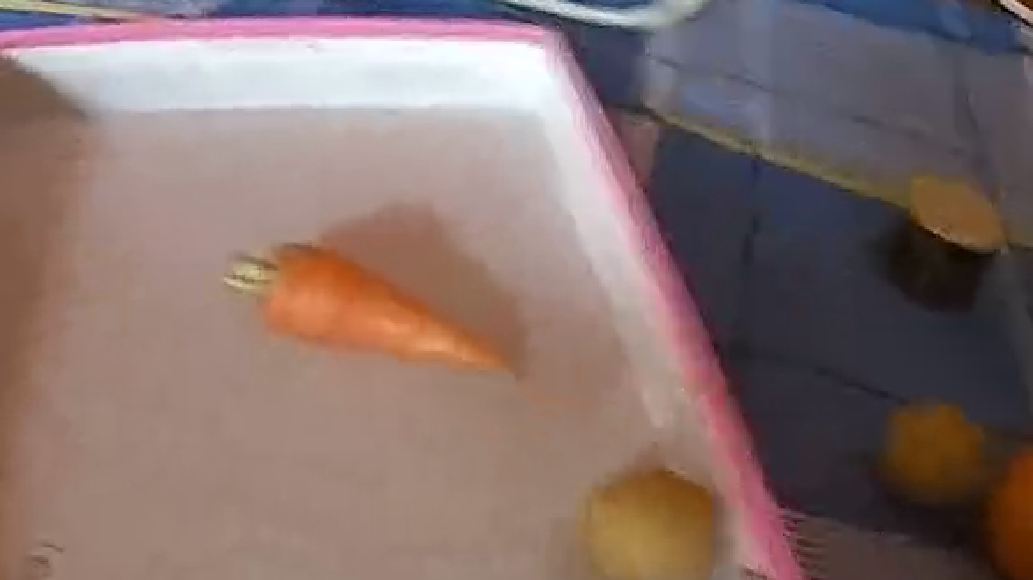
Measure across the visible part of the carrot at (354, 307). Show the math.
Physical size ~ 6.9 cm
Edges: (233, 265), (510, 363)
Apparent size = sqrt((510 - 233)**2 + (363 - 265)**2) = 294 px
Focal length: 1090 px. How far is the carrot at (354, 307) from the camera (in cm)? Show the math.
Distance from the camera = focal length * physical size / apparent size = 1090 * 6.9 / 294 = 25.6 cm
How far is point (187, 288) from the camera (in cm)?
25.6
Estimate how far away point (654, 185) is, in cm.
33.0
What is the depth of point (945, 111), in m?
0.422
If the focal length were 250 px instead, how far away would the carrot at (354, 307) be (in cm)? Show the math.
Distance from the camera = focal length * physical size / apparent size = 250 * 6.9 / 294 = 5.9 cm
